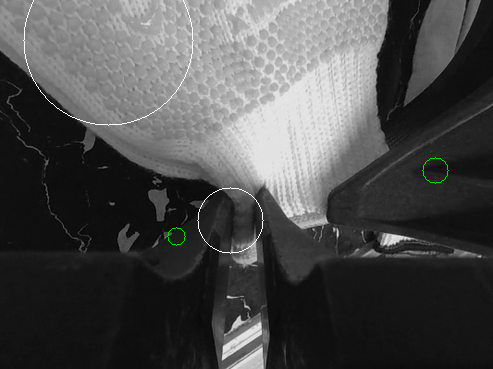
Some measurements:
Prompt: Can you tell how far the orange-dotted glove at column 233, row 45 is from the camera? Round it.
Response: The range from the camera to the orange-dotted glove at column 233, row 45 is 12 cm.

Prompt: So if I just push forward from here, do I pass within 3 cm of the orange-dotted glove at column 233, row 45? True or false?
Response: False.

